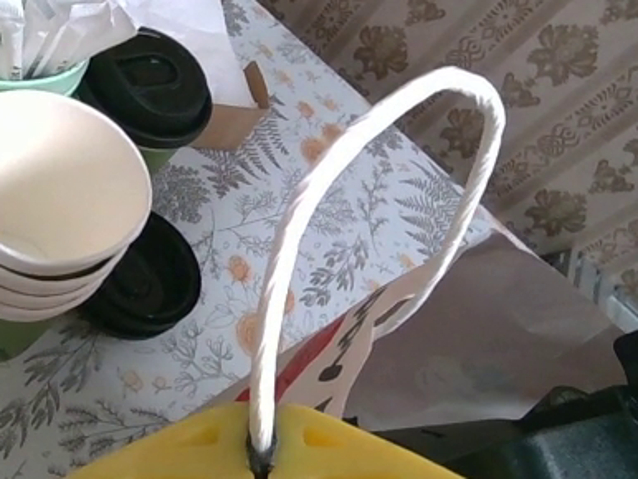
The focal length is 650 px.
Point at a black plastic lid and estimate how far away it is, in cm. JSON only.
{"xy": [144, 90], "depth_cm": 37.6}
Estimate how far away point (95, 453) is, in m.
0.372
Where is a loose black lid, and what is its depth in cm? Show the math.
Pixel: (139, 279)
Endpoints: (114, 336), (187, 241)
Span in the image = sqrt((187 - 114)**2 + (336 - 241)**2) = 120 px
Real span ~ 8.2 cm
Distance = focal length * real span / span in the image = 650 * 8.2 / 120 = 44.4 cm
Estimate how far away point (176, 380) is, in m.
0.422
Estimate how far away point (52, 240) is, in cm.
35.5
